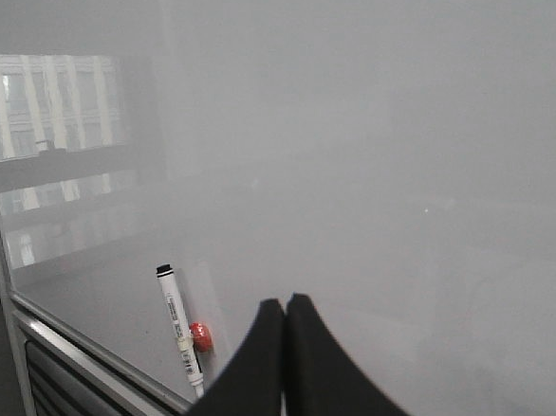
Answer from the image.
- which nearer the marker near x=180, y=330 or the whiteboard near x=57, y=130: The marker
- sensor-to-point x=226, y=341 distance: 17.2 inches
- point x=13, y=178 z distance from camera: 29.2 inches
- estimated 3D distance, the marker near x=180, y=330 to the whiteboard near x=57, y=130: 12.6 inches
